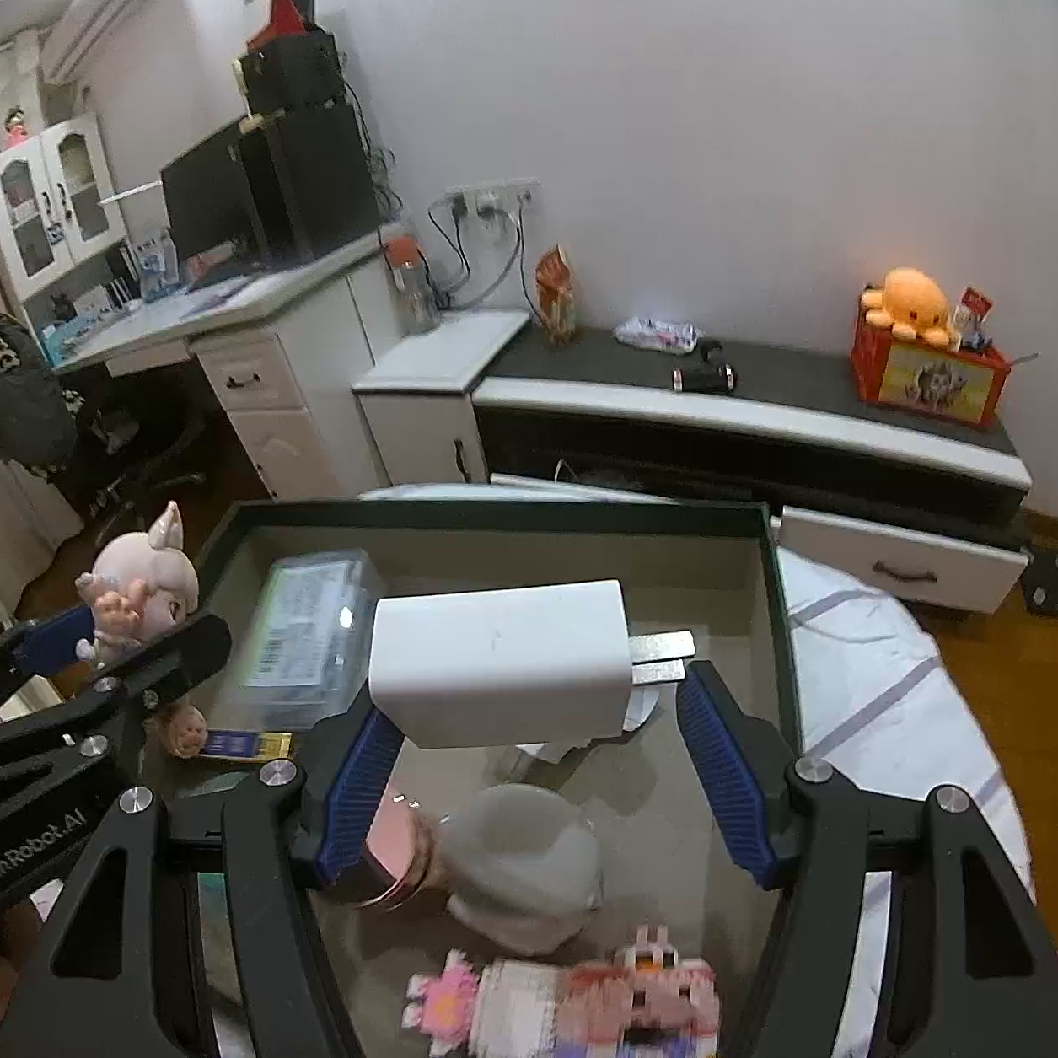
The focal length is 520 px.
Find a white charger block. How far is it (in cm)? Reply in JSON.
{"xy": [534, 663], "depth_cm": 9.0}
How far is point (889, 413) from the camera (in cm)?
83.6
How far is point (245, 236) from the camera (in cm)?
110.5
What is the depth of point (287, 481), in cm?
118.8
